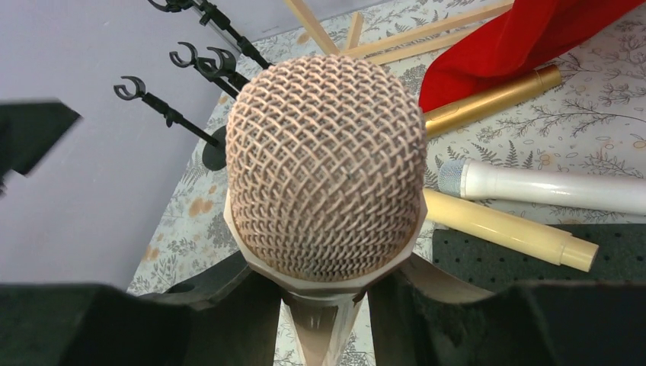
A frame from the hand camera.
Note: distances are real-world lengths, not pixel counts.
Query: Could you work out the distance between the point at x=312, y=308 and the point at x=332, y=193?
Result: The distance is about 54 millimetres.
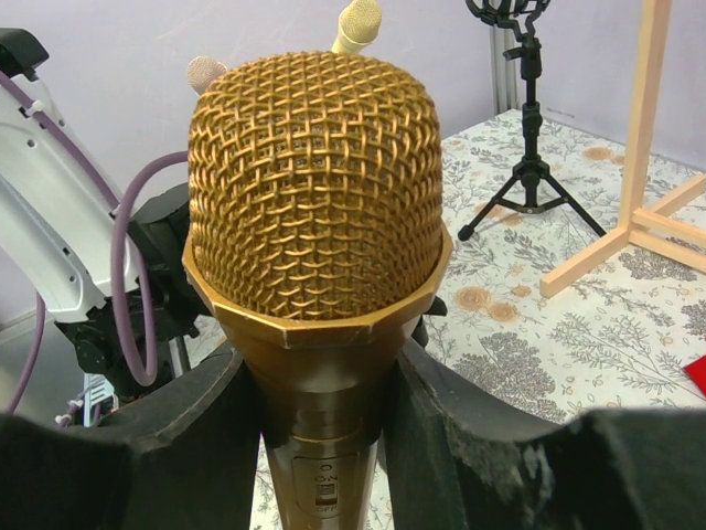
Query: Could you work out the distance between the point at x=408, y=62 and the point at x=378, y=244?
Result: The distance is about 850 millimetres.
